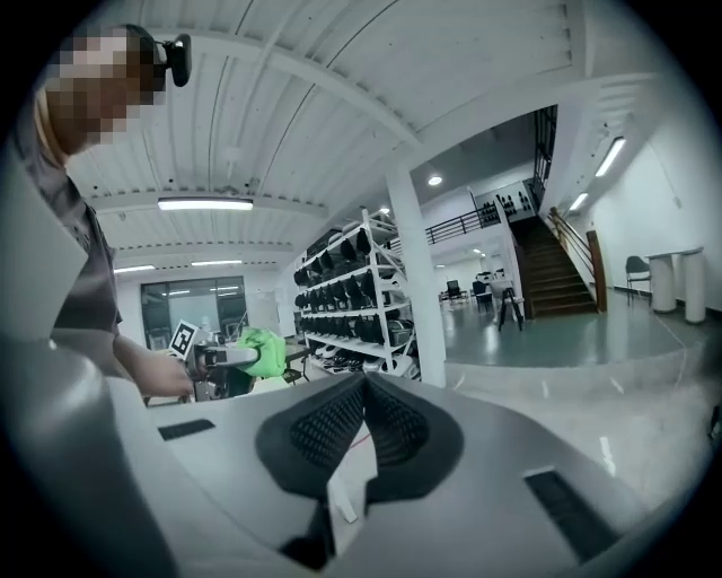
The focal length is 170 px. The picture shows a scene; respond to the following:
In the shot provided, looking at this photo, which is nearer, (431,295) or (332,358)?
(431,295)

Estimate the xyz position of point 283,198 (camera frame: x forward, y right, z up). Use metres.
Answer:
(2.382, -1.305, 1.451)

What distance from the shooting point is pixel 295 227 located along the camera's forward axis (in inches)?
136.88

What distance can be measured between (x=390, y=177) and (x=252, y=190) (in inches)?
76.54

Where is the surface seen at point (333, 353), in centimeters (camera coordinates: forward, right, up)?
(264.5, -52.2, -105.7)

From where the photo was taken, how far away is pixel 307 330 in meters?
2.841

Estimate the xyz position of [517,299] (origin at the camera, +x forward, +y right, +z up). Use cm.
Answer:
(213.9, 236.4, -16.8)

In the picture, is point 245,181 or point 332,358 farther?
point 332,358

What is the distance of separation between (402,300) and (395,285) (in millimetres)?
202

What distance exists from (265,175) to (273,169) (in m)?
0.149

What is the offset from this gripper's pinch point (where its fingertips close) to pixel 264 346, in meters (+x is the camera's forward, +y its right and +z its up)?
(0.155, -0.167, -0.046)

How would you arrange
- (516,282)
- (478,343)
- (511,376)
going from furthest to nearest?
(516,282) > (478,343) > (511,376)

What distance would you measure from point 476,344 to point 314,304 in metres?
2.388

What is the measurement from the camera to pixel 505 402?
1.137 meters

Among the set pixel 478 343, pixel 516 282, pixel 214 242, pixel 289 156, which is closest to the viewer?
pixel 289 156

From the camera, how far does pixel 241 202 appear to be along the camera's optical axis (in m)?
1.699

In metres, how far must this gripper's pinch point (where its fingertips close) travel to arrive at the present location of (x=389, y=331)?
1.626

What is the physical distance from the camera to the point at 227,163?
4.542 ft

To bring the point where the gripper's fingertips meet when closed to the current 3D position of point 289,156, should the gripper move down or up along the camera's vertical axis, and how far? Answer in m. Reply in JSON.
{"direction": "up", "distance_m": 1.619}

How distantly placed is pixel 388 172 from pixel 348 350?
8.369 feet

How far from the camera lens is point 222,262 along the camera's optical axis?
3.552m

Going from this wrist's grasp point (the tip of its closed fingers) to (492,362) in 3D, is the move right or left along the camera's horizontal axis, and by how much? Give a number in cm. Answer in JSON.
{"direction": "right", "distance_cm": 130.9}

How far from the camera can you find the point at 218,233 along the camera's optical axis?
276.4 centimetres

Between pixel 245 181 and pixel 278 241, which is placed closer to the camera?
pixel 245 181

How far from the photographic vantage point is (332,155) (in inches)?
69.05

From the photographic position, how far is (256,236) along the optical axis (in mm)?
3425

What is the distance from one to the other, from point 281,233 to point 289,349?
8.975ft
